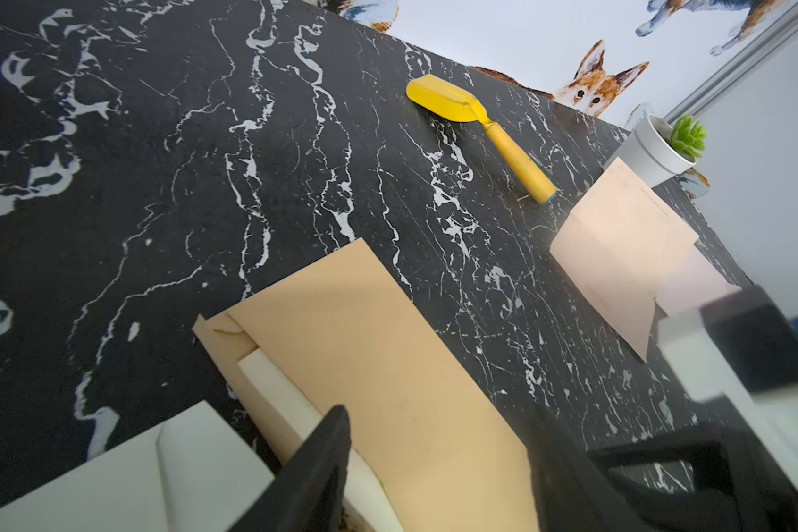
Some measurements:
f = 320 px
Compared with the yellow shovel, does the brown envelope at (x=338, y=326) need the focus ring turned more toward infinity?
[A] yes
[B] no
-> [B] no
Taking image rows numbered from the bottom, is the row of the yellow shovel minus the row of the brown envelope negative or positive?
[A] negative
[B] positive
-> [B] positive
